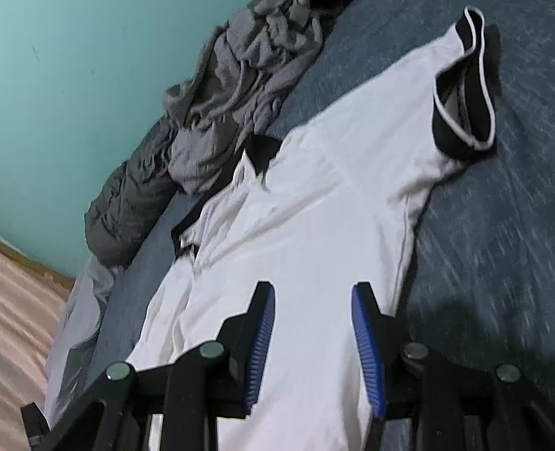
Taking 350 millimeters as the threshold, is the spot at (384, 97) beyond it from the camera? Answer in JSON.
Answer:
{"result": false}
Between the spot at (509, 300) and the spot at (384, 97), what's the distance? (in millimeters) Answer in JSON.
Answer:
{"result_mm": 196}
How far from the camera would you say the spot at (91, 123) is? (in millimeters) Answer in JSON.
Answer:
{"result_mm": 1138}
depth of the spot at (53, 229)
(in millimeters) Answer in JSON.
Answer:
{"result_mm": 1511}
